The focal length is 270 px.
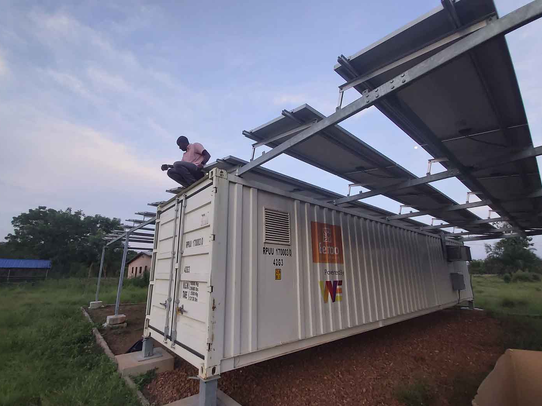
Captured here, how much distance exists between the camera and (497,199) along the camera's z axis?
6.34 metres

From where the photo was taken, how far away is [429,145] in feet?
13.4

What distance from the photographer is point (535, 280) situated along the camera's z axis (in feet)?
81.9

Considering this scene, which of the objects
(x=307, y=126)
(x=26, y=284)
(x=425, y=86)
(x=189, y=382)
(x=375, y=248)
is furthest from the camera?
(x=26, y=284)

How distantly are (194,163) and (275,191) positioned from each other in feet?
4.90

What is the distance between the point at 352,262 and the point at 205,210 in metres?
3.10

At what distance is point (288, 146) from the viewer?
11.1 feet

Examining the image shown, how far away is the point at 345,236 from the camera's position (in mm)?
5215

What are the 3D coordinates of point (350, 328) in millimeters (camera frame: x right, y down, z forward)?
(1440, 2265, 4832)

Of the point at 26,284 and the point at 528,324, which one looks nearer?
the point at 528,324

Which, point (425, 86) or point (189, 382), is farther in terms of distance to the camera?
point (189, 382)

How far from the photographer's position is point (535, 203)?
6.92 meters

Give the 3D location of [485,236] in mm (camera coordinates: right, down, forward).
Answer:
(8694, 1346, 10800)

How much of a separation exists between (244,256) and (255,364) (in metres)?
2.60

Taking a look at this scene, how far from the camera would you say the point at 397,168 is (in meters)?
4.87

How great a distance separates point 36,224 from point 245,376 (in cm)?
4244

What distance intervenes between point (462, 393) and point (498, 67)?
4522mm

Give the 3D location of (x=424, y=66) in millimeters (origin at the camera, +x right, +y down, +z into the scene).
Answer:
(1357, -1214, 2369)

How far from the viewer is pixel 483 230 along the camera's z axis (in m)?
9.93

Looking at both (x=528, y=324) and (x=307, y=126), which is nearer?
(x=307, y=126)

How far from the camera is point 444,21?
2381 millimetres

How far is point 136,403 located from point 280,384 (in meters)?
2.01

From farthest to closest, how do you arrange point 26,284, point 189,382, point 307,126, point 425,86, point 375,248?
point 26,284 → point 375,248 → point 189,382 → point 307,126 → point 425,86
